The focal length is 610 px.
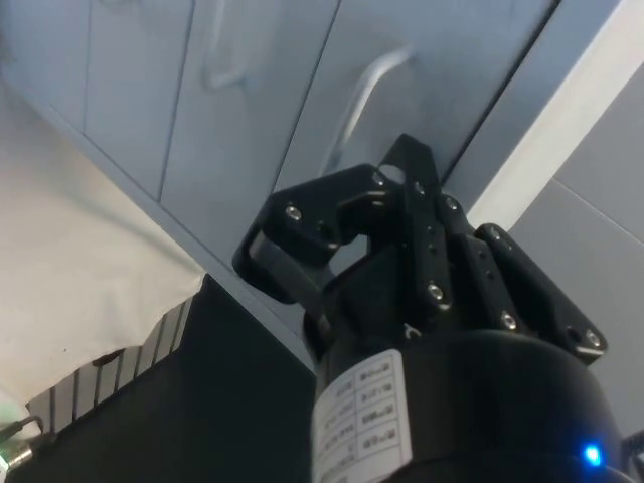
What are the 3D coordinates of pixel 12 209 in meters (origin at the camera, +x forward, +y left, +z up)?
(0.560, 0.282, 0.039)

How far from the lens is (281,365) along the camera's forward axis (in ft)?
3.676

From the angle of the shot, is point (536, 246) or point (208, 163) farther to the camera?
point (536, 246)

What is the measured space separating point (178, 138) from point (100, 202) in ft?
1.072

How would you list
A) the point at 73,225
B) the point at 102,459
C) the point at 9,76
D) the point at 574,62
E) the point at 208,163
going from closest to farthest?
1. the point at 574,62
2. the point at 208,163
3. the point at 9,76
4. the point at 73,225
5. the point at 102,459

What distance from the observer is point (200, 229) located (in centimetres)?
38.6

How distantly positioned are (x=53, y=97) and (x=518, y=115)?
333 mm

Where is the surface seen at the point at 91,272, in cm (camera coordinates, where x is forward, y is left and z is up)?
(73.0, 27.6, -2.3)

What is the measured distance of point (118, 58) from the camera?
35.9cm

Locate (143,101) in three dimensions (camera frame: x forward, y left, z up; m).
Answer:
(0.361, 0.106, 0.089)

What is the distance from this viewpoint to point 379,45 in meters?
0.244

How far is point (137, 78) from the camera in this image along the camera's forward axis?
355 millimetres

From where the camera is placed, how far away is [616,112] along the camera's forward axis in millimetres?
1051

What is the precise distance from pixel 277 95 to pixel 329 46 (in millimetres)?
41

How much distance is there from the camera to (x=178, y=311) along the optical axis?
1038mm

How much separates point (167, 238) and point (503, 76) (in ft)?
2.137

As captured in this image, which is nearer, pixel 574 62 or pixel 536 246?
pixel 574 62

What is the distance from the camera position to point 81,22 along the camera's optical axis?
1.199ft

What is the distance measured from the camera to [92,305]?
2.575ft

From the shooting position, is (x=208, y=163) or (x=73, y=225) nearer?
(x=208, y=163)

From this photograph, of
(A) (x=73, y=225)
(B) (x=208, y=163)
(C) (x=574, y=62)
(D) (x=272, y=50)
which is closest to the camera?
(C) (x=574, y=62)

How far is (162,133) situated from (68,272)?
394 mm

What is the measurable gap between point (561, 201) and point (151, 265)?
0.791 metres
